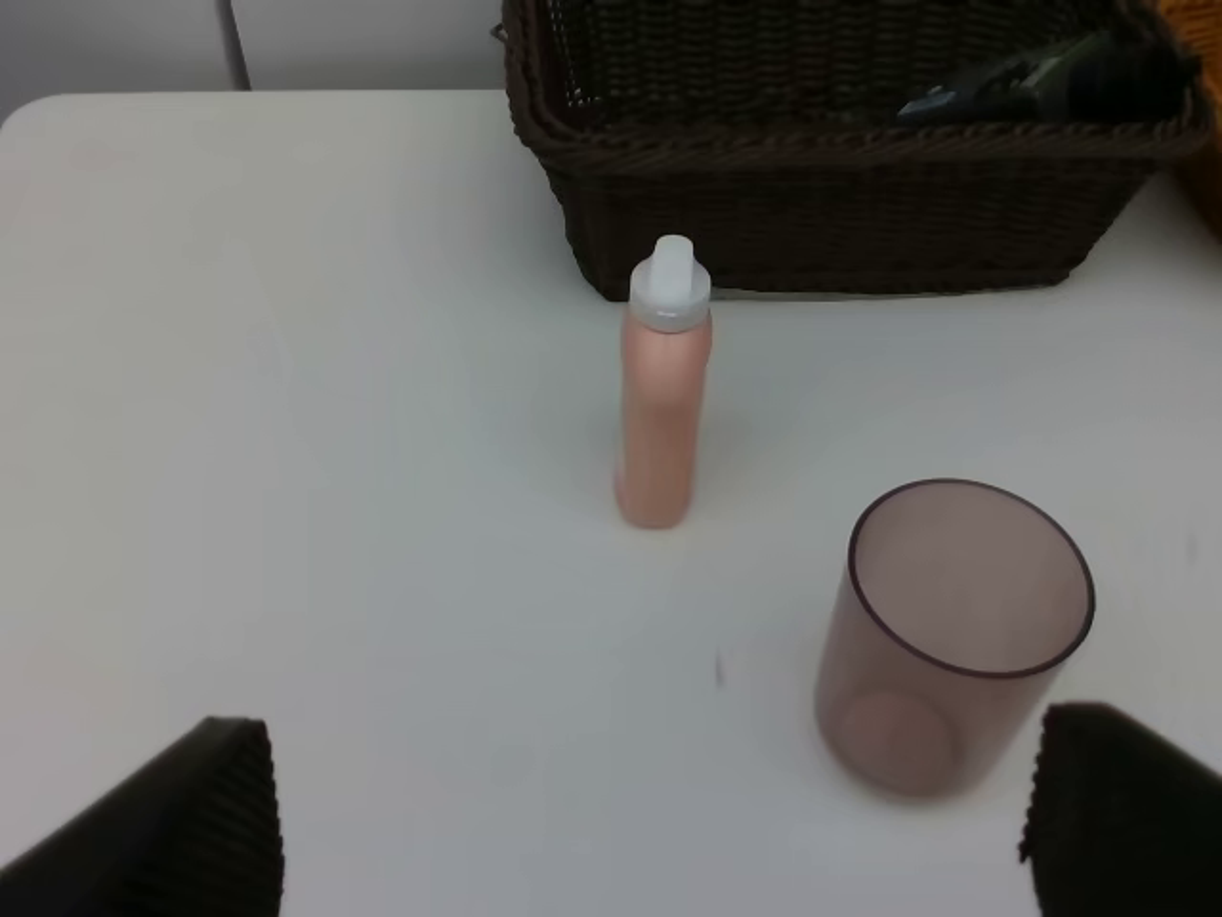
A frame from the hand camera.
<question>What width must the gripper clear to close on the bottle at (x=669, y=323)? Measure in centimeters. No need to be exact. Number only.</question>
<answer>3</answer>
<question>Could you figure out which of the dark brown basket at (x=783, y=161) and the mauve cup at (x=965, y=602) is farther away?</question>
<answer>dark brown basket</answer>
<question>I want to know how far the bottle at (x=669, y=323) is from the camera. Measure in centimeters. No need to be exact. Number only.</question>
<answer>40</answer>
